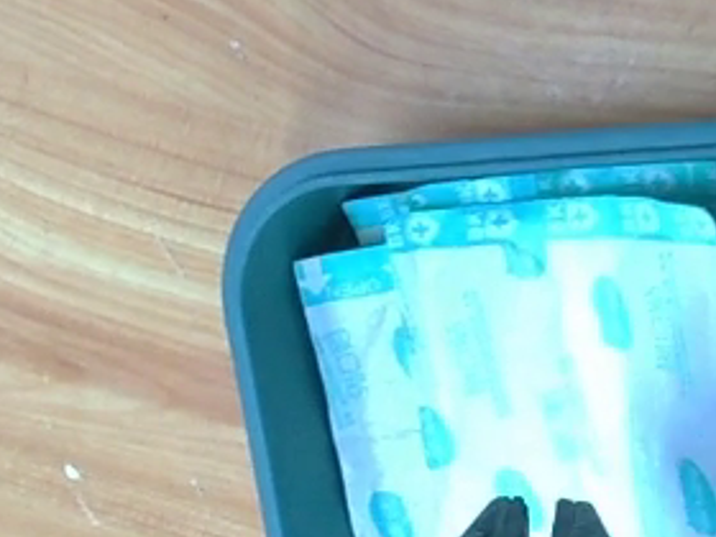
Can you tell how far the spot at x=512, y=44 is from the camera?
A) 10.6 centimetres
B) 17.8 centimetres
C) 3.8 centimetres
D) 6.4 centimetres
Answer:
B
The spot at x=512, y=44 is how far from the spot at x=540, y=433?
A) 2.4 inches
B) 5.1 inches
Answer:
A
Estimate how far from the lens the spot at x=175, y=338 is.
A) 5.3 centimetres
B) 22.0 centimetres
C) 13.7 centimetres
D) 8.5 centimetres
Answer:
B
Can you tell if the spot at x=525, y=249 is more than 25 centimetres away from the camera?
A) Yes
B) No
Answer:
B
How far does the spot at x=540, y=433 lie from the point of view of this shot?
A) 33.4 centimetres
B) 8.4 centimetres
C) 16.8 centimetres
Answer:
C
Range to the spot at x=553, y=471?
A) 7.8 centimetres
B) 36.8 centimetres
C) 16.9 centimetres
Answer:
C
